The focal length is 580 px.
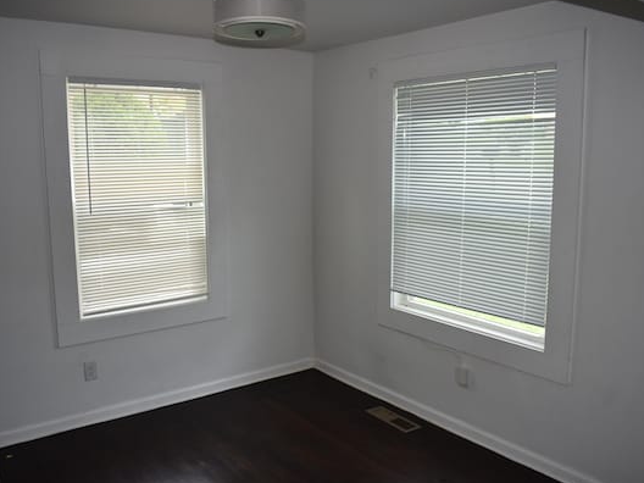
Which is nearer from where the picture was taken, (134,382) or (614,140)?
(614,140)

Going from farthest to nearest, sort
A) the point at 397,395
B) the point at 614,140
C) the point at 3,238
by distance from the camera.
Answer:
1. the point at 397,395
2. the point at 3,238
3. the point at 614,140

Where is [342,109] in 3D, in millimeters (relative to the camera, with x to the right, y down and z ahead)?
(146, -964, 4225)

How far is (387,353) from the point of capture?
4.04 metres

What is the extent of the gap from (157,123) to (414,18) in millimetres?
1733

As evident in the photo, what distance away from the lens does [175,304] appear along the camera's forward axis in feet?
13.0

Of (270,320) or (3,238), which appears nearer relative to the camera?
(3,238)

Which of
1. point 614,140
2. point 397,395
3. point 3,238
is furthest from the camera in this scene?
point 397,395

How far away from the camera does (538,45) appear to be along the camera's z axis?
116 inches

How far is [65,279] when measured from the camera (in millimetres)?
3493

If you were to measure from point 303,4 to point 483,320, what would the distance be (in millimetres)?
2060

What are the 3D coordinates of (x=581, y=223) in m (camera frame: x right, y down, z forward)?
(1.27, -0.09, 2.86)

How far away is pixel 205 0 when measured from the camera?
286cm

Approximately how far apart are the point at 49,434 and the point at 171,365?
0.85 metres

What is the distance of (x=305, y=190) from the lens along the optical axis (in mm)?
4534

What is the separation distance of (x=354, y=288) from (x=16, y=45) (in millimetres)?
2658

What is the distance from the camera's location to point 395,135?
3.81 meters

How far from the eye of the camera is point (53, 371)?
3521 mm

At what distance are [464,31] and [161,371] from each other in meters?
2.91

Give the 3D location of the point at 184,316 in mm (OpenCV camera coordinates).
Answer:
(-953, 521, 3999)

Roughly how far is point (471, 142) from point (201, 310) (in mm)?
2139

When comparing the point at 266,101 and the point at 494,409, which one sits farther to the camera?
the point at 266,101

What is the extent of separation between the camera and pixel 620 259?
2.74m
